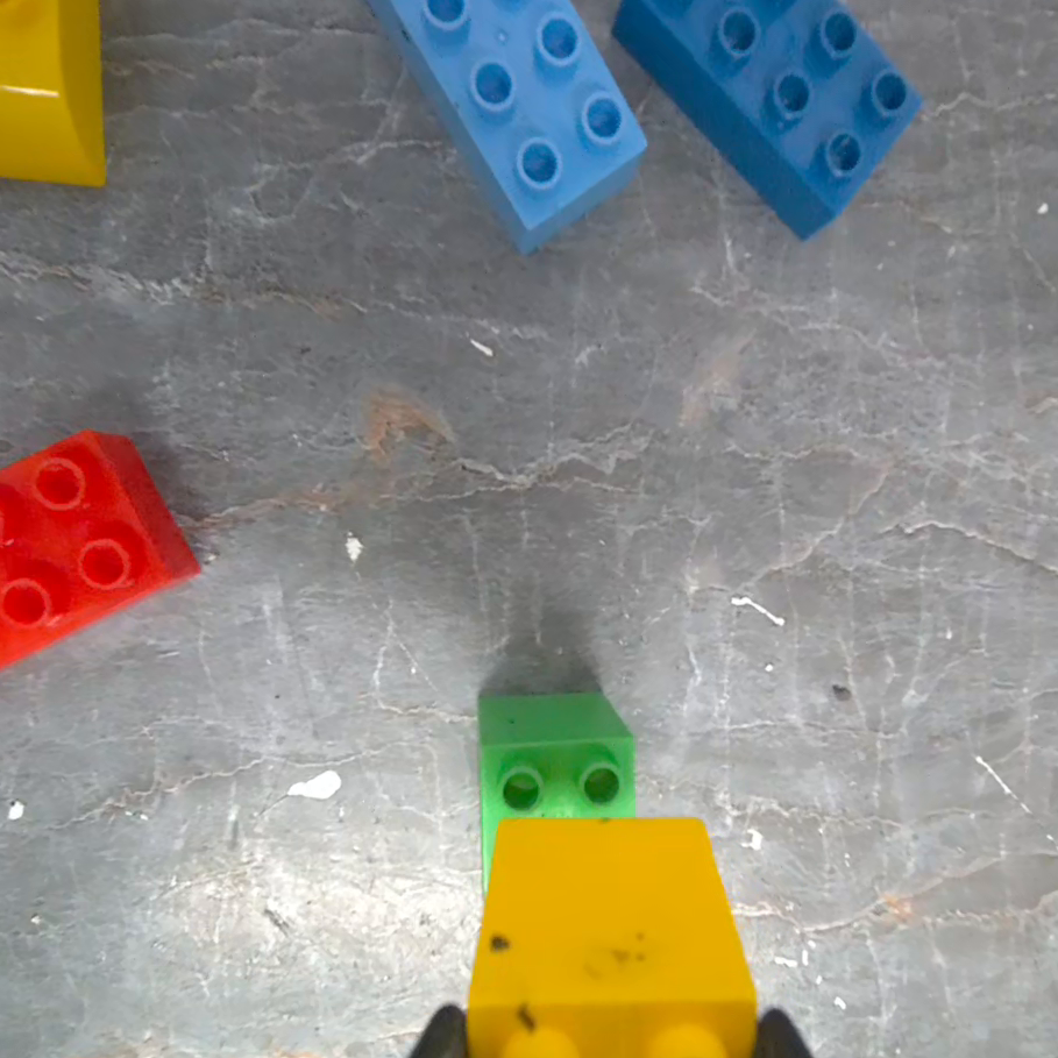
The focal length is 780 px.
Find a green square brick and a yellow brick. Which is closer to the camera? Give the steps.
Green square brick: pixel (553, 741), depth ≈ 15.7 cm
Yellow brick: pixel (615, 1003), depth ≈ 8.3 cm
Compare the depths: 8.3 < 15.7
Closer: yellow brick
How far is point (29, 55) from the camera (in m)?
0.143
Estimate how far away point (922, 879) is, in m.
0.220
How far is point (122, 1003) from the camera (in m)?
0.184
